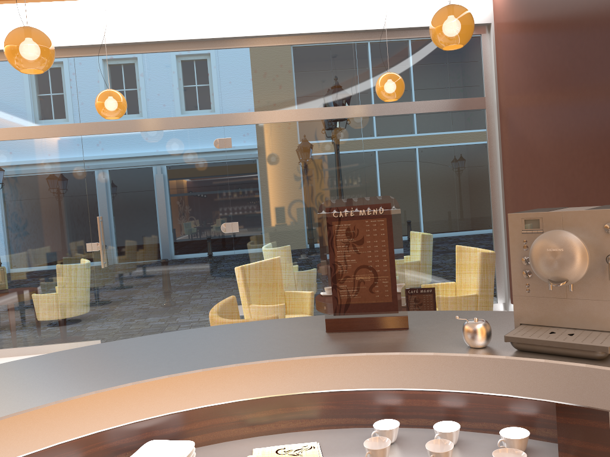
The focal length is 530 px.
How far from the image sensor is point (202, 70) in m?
6.18

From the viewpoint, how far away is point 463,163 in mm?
6454

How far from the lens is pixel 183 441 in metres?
1.43

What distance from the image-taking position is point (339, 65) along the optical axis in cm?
630

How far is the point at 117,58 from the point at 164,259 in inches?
94.4

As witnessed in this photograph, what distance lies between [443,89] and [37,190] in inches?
194

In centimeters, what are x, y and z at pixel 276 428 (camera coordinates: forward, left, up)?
(160, 9, -61)

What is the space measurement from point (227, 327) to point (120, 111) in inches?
155

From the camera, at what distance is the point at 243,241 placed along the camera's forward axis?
20.7 feet

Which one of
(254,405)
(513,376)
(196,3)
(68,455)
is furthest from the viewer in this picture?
(196,3)

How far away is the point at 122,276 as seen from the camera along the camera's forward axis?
6.21 m

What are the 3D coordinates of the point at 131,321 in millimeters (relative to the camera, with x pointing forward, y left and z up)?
(6235, 2043, -1093)

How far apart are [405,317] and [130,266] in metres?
5.16

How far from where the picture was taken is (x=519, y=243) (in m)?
1.40

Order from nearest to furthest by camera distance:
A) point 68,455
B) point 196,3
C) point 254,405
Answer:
1. point 68,455
2. point 254,405
3. point 196,3

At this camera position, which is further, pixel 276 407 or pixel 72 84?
pixel 72 84

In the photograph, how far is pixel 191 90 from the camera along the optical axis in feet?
20.3

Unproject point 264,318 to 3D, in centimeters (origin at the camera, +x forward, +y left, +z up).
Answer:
(239, 18, -41)

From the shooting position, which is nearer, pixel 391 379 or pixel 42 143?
pixel 391 379

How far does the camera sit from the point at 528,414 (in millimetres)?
1440

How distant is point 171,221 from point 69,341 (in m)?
1.85

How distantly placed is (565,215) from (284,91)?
527 cm

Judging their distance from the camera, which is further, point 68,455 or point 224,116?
point 224,116
